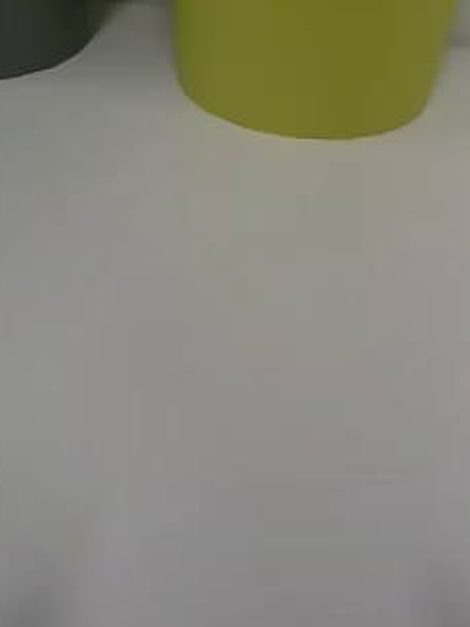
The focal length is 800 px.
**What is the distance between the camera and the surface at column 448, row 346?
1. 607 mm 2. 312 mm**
2

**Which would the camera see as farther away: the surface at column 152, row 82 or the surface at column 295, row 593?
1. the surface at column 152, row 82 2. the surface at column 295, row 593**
1

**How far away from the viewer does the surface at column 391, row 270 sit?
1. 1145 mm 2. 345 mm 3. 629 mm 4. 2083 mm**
2

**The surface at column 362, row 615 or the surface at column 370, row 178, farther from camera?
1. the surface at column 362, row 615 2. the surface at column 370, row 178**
2

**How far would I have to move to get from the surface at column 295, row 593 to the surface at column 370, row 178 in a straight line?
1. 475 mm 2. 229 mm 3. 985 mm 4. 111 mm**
2

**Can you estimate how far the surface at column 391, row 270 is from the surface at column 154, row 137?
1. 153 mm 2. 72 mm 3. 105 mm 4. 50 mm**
1

